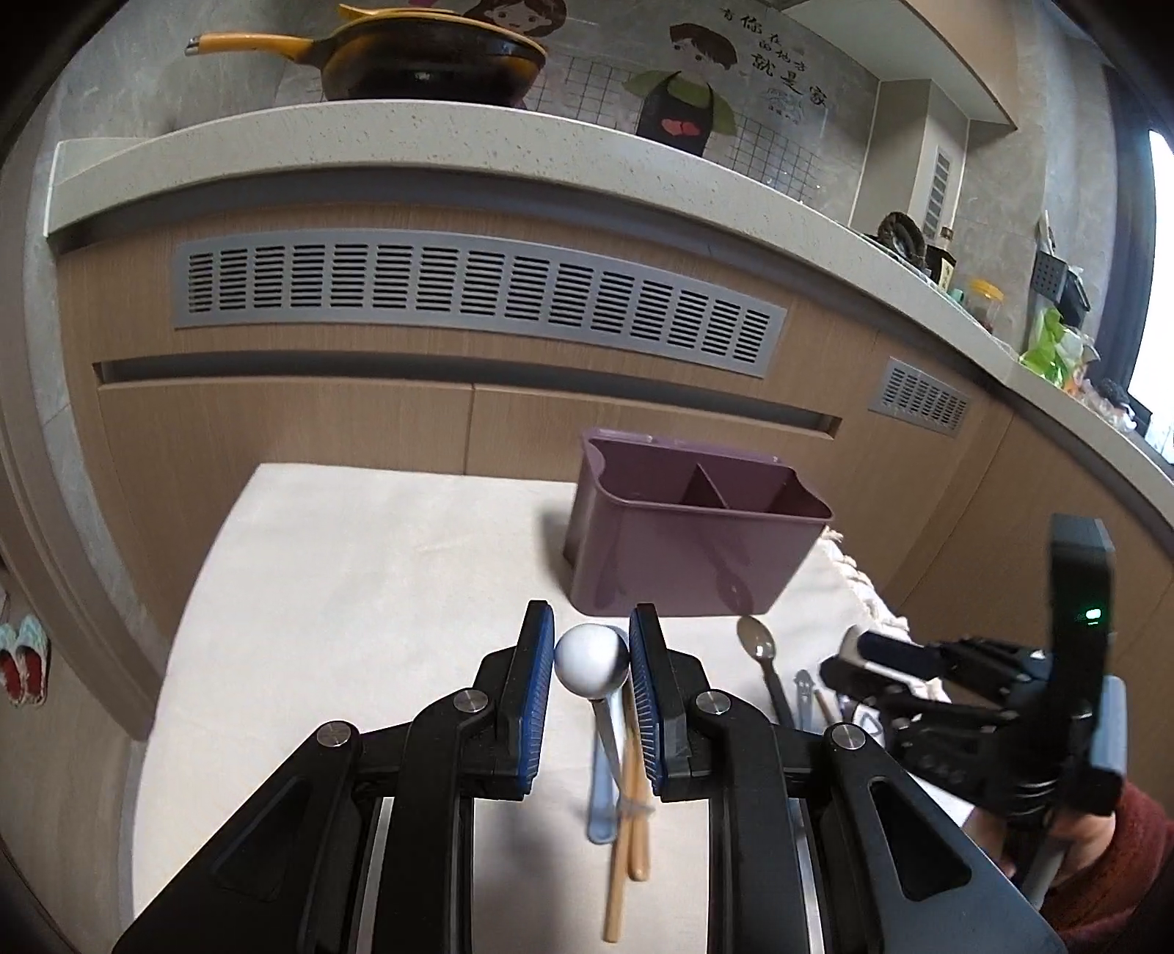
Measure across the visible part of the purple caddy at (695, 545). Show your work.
Actual size ≈ 13.1 cm
Edges: (684, 616), (711, 448)
Size in the image = √((711 − 684)² + (616 − 448)²) = 170 px
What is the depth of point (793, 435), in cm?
49.9
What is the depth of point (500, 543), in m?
0.36
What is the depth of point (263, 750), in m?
0.17
